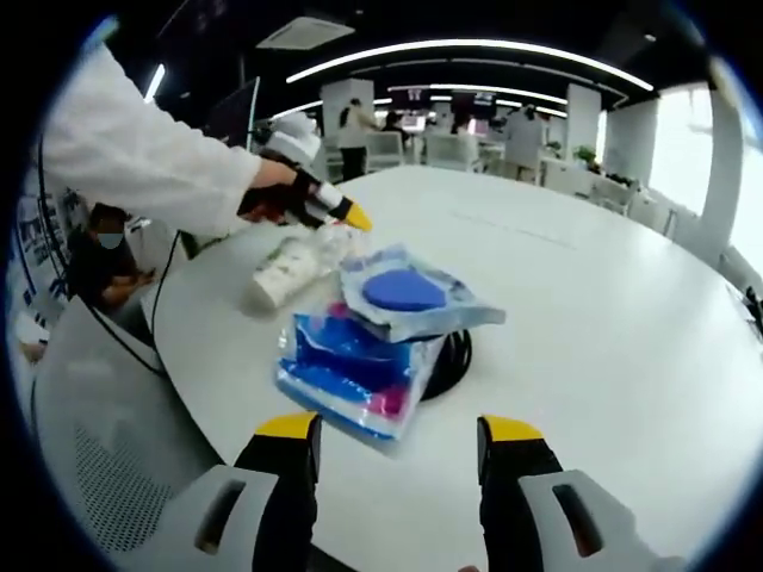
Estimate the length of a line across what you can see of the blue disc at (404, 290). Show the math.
Actual span: about 8.3 cm
Endpoints: (363, 290), (442, 290)
Apparent span = 442 - 363 = 79 px
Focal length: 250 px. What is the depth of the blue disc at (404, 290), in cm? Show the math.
Distance from the camera = focal length * actual span / apparent span = 250 * 8.3 / 79 = 26.3 cm
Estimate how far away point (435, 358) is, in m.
0.192
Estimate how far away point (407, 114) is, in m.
2.865
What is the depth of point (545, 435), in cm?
15.7
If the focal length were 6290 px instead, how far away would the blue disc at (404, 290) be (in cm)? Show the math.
Distance from the camera = focal length * actual span / apparent span = 6290 * 8.3 / 79 = 660.8 cm
